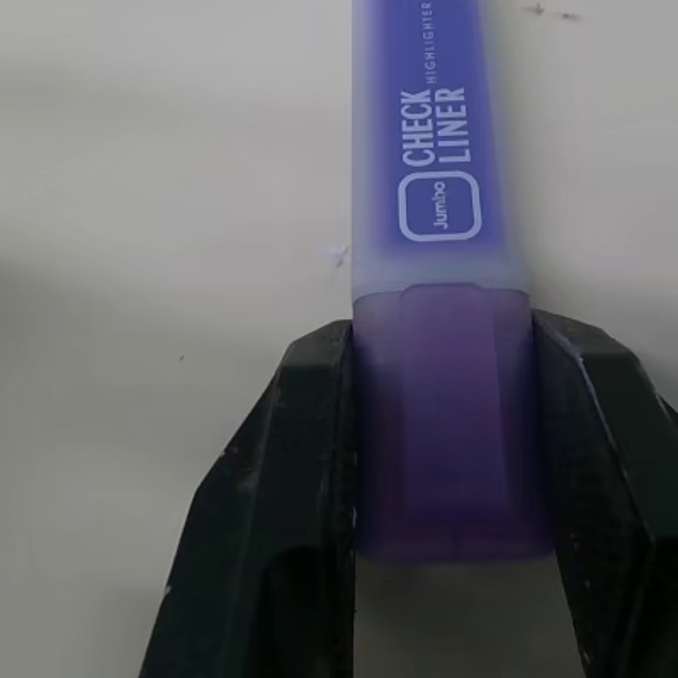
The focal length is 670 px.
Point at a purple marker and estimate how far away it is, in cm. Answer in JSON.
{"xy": [442, 311], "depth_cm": 8.9}
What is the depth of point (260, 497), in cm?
6.3
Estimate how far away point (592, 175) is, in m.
0.12
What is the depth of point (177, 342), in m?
0.11
